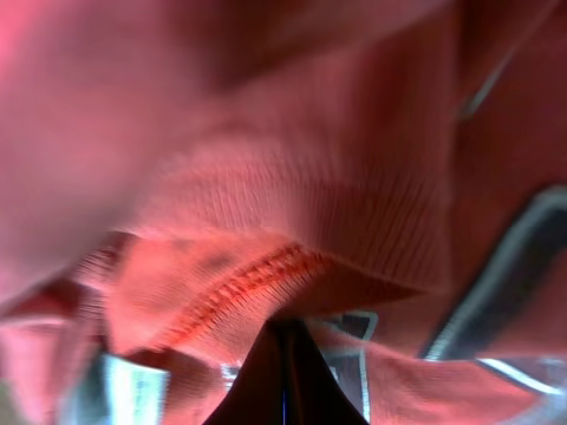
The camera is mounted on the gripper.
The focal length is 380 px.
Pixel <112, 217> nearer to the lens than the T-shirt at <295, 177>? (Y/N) N.
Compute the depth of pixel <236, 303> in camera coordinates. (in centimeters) ~10.9cm.
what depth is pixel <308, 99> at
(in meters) ~0.102m.
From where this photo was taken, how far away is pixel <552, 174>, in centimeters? ~9.8cm.
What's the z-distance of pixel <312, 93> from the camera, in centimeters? ~10.2cm.
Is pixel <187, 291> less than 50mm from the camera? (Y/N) N.
